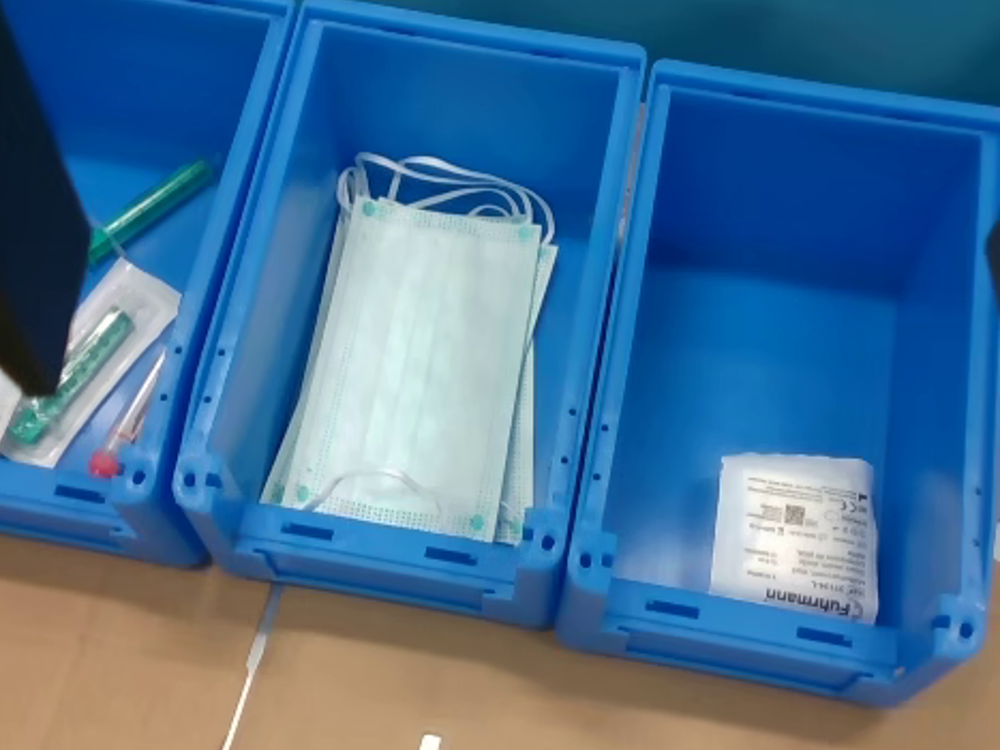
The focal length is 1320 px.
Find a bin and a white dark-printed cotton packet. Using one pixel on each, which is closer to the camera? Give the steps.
Bin: at (797, 373), depth ≈ 63.9 cm
White dark-printed cotton packet: at (789, 528), depth ≈ 57.4 cm
Comparison: 57.4 < 63.9
Closer: white dark-printed cotton packet
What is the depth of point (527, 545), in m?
0.489
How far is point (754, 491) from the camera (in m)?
0.580
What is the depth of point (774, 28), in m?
0.651
